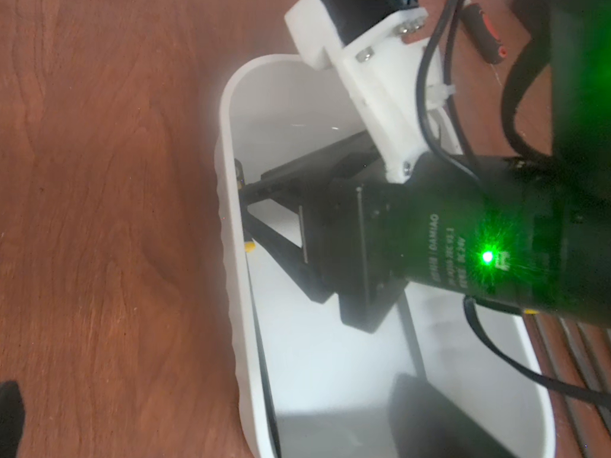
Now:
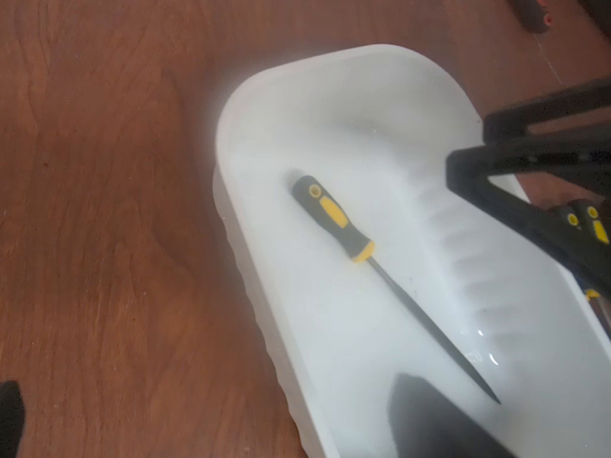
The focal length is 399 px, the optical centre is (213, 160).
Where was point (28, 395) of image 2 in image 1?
[26, 404]
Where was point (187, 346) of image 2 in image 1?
[176, 358]
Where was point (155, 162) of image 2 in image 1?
[144, 186]
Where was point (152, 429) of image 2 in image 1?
[143, 438]
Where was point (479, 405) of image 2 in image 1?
hidden
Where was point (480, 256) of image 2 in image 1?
hidden
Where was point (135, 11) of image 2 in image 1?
[125, 46]
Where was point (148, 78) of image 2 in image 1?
[137, 107]
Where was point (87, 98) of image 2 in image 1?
[80, 126]
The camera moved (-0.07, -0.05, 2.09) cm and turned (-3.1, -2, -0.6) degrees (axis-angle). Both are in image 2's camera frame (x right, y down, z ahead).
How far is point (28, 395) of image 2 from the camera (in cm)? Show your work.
Same point in image 1: (26, 404)
Lens distortion: small, but non-square pixels can throw off triangulation
Depth ≈ 20.5 cm
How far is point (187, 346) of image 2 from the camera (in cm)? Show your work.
Same point in image 1: (176, 358)
Lens distortion: small, but non-square pixels can throw off triangulation
Depth ≈ 22.7 cm
